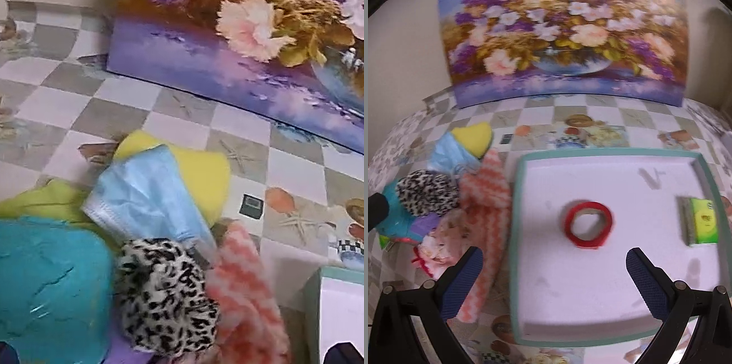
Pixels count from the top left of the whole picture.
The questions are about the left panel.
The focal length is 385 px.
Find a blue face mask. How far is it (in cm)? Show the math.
Pixel: (147, 199)
Opposite edges: (112, 236), (191, 198)
Span in the image = √((191 - 112)² + (236 - 198)²) = 88 px
Actual span ≈ 6.2 cm
Depth = focal length × actual span / span in the image = 385 × 6.2 / 88 = 27.1 cm
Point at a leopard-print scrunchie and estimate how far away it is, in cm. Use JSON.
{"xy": [167, 305], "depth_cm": 16.2}
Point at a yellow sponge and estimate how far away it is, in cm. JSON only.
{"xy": [202, 171], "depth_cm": 30.9}
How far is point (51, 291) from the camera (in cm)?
16.9
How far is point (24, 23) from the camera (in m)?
0.444
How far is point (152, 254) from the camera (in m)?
0.170
